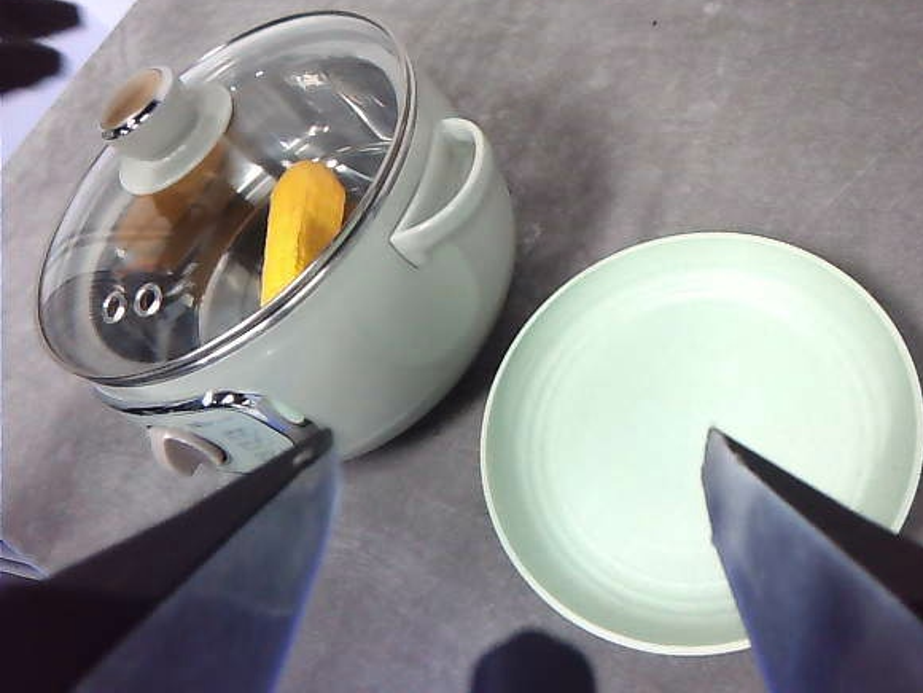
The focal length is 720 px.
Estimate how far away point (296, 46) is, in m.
0.425
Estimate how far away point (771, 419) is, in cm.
33.2
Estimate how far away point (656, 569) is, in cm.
32.0
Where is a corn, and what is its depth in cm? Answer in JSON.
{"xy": [309, 198], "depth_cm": 43.7}
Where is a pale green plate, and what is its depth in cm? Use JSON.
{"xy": [691, 333], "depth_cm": 36.9}
